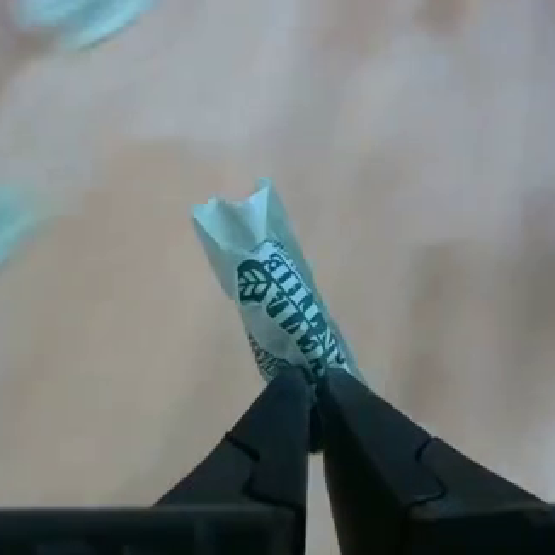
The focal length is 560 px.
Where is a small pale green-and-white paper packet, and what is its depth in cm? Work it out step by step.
Pixel: (244, 228)
Endpoints: (238, 309), (311, 276)
Span in the image = √((311 - 238)² + (309 - 276)²) = 80 px
Real span ≈ 1.6 cm
Distance from the camera = focal length × real span / span in the image = 560 × 1.6 / 80 = 11.2 cm
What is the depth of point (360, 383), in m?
0.098
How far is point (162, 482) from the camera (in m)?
0.173
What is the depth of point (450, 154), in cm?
26.6
